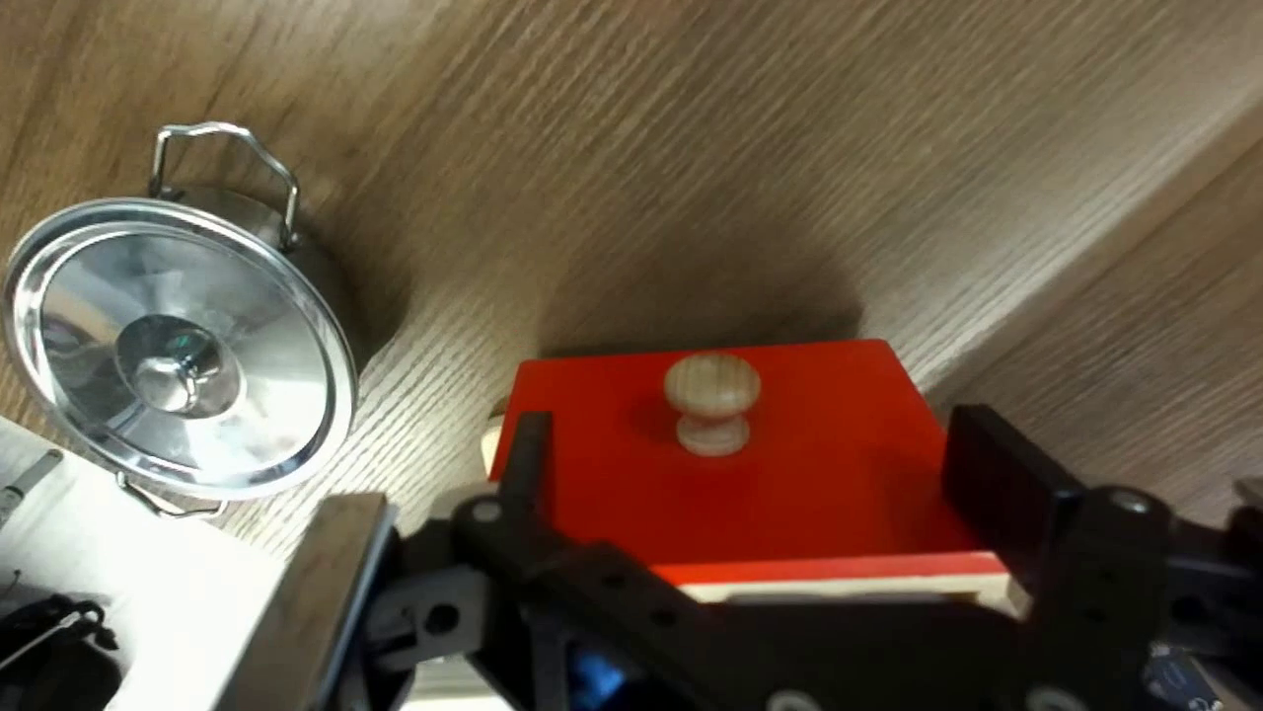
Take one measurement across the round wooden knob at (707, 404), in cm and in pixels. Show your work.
Physical size: about 2.1 cm
Opposite edges: (670, 404), (752, 404)
Apparent size = 752 - 670 = 82 px
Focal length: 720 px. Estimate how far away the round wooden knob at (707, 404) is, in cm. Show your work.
Distance = focal length * physical size / apparent size = 720 * 2.1 / 82 = 18.4 cm
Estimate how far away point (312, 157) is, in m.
0.21
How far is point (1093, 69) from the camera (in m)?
0.20
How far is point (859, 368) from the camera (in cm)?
21.1
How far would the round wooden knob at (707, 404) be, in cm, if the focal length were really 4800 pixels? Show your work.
Distance = focal length * physical size / apparent size = 4800 * 2.1 / 82 = 122.9 cm
